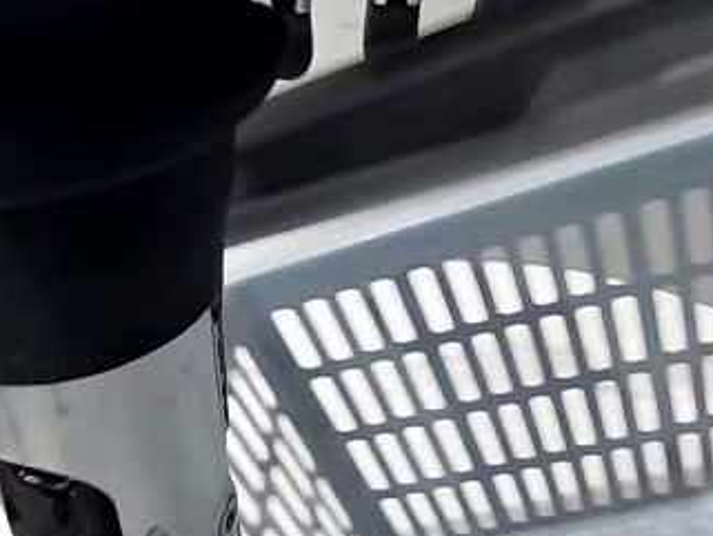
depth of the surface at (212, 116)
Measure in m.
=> 0.060 m.
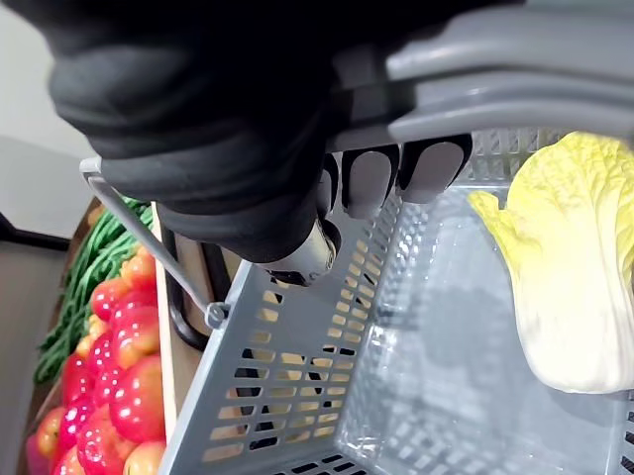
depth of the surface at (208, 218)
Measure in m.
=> 0.074 m.
